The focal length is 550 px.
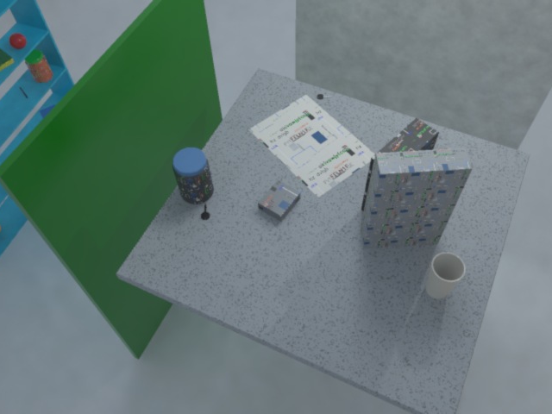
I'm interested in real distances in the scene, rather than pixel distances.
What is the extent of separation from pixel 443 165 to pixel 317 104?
0.58 meters

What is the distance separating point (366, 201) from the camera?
1219 mm

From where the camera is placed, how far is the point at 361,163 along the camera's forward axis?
1.45m

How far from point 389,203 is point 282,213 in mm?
292

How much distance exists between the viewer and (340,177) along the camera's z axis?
1429 mm

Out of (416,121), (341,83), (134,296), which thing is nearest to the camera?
(416,121)

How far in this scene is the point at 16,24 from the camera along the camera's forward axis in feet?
7.21

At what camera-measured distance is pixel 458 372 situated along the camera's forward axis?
1147 mm

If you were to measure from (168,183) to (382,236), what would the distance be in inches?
30.89

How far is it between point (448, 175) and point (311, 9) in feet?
3.08

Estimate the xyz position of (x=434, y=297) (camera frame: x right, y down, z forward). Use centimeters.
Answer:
(35.7, 20.3, 123.3)

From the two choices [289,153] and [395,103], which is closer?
[289,153]

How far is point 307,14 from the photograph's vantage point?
5.904ft

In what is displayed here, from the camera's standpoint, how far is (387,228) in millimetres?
1235

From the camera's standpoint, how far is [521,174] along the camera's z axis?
141.9 cm

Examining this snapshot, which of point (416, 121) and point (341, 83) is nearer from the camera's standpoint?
point (416, 121)

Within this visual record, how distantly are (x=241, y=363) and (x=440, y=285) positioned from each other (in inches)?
42.22

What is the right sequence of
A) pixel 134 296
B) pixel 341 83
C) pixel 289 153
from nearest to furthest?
pixel 289 153 → pixel 134 296 → pixel 341 83

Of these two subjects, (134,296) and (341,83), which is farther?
(341,83)

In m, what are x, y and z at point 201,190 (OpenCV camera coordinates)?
(-0.184, -0.042, 1.343)

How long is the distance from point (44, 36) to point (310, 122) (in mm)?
1271

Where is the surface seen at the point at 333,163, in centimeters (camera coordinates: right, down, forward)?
(15.3, -11.6, 145.4)

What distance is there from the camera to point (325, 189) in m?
1.41
